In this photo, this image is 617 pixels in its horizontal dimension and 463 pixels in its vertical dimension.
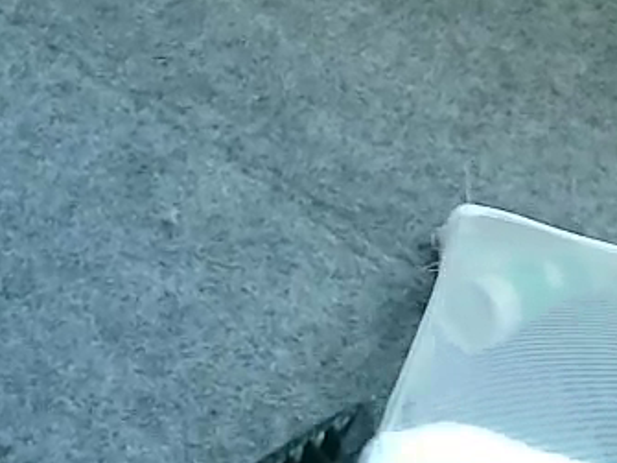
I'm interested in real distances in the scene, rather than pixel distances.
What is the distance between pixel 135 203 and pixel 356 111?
3.35 inches

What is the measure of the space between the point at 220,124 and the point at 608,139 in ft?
0.47

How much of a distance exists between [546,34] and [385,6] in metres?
0.06

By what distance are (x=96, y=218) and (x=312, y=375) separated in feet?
0.30

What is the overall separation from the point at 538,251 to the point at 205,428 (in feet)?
0.42

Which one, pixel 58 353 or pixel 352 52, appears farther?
pixel 352 52

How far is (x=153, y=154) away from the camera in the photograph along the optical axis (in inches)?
12.02

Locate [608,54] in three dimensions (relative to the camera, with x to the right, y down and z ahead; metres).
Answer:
(0.115, -0.068, 0.315)

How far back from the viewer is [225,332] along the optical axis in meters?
0.28

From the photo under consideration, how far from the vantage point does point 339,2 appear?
32.5 cm

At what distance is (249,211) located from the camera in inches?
11.70

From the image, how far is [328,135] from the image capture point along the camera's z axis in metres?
0.31

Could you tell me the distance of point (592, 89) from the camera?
0.31m

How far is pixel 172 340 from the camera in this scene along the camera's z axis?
28.3cm

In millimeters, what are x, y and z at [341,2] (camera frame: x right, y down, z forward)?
(13, -86, 325)

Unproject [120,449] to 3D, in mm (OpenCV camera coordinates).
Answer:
(-60, 70, 271)

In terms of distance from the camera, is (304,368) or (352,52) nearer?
(304,368)

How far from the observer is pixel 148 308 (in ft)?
0.94

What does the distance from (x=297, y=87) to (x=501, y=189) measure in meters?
0.08

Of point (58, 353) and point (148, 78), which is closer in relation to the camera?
point (58, 353)

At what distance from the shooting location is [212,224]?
0.971 ft
